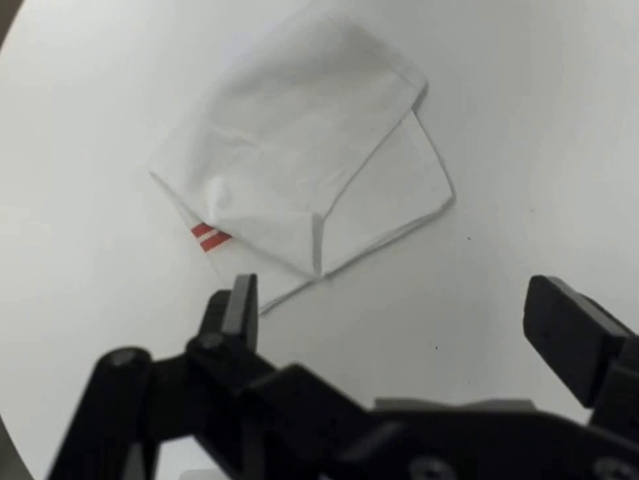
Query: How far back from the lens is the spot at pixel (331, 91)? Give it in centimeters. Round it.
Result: Roughly 40 centimeters.
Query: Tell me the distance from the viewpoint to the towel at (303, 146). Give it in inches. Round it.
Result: Roughly 16 inches.
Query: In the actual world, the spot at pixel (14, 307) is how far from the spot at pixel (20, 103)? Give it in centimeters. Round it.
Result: Roughly 19 centimeters.
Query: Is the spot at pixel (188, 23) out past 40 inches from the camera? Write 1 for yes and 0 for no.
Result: 0
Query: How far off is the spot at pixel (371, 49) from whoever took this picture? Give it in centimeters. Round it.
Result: Roughly 40 centimeters.
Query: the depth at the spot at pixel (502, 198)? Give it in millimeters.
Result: Roughly 426 millimeters.
